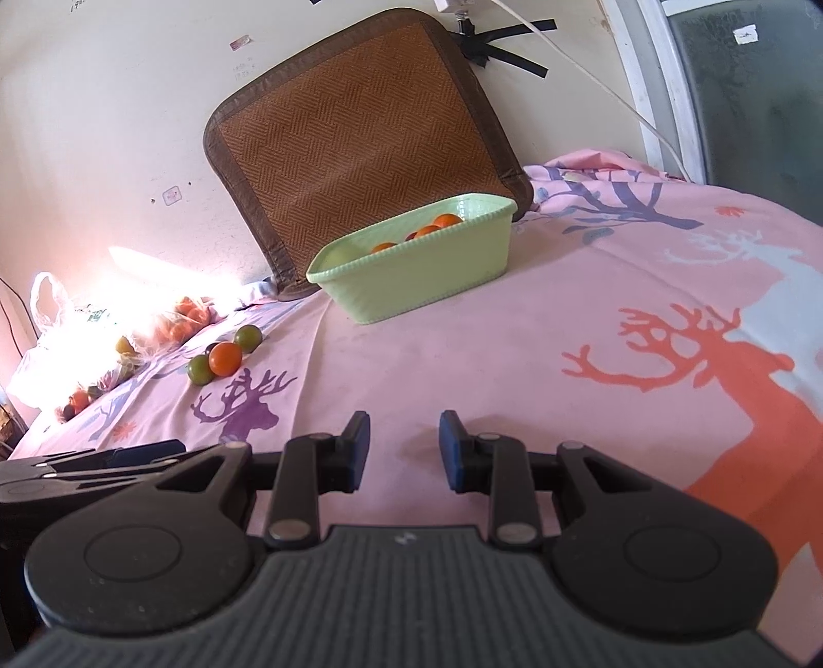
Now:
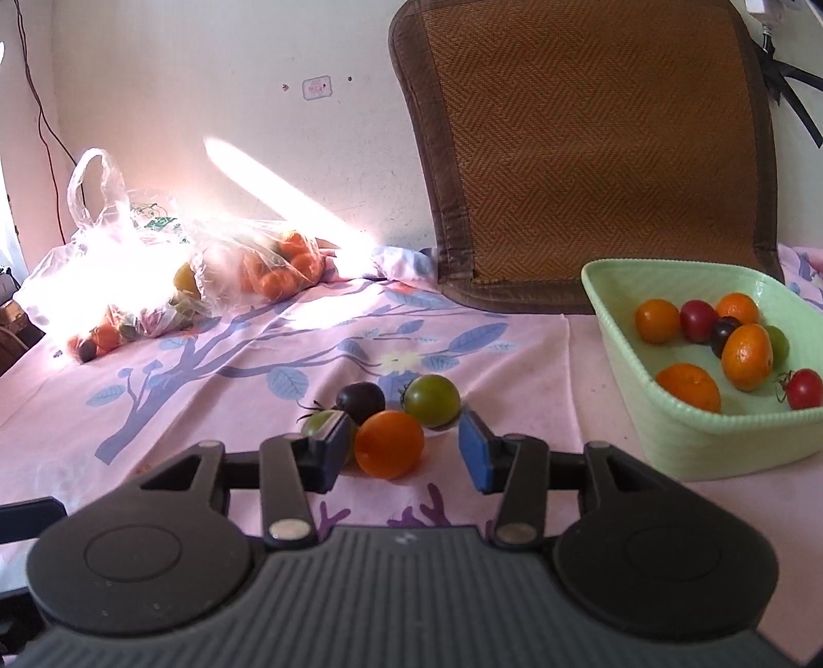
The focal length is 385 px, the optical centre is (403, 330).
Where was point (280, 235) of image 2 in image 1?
[176, 300]
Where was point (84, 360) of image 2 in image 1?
[67, 419]
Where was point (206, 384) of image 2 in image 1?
[145, 385]
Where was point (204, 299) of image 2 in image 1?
[138, 353]
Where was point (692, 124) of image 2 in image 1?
[409, 120]
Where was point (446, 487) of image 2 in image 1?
[253, 368]
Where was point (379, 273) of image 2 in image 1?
[243, 304]
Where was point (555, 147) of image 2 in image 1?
[320, 180]
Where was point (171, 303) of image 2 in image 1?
[118, 362]
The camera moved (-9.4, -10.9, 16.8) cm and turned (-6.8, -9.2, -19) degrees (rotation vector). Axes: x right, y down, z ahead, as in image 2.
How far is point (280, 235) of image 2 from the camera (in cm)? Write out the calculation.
Same point in image 1: (176, 300)
Lens distortion: too large to triangulate
Depth by eye ~ 40.8 cm
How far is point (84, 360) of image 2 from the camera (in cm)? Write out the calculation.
Same point in image 1: (67, 419)
Lens distortion: too large to triangulate
Depth by eye ~ 30.8 cm
